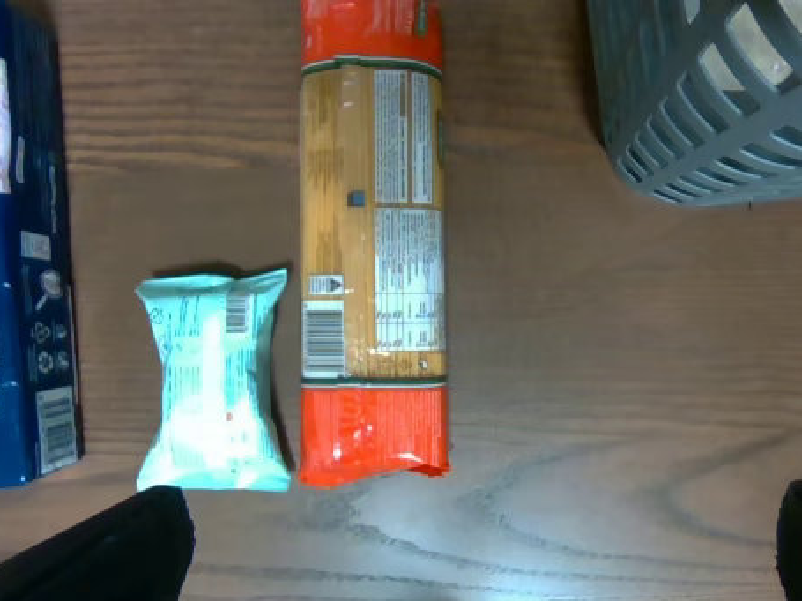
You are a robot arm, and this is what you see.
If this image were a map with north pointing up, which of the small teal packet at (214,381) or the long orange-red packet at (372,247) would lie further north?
The long orange-red packet.

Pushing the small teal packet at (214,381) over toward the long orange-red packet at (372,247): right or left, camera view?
Right.

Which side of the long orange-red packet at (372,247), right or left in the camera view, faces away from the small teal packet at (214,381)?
Right.

